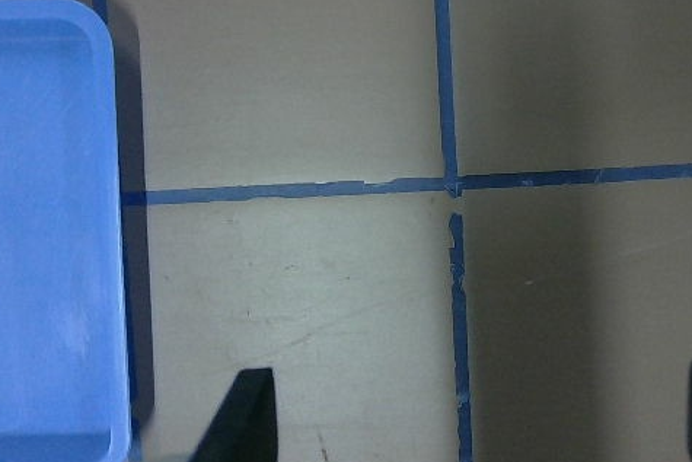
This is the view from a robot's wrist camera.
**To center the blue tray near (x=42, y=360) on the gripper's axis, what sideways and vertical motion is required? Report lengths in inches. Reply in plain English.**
You'd move 11.4 in to the left and 5.5 in down.

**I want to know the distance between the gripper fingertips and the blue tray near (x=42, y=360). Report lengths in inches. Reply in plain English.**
Looks like 17.6 in.

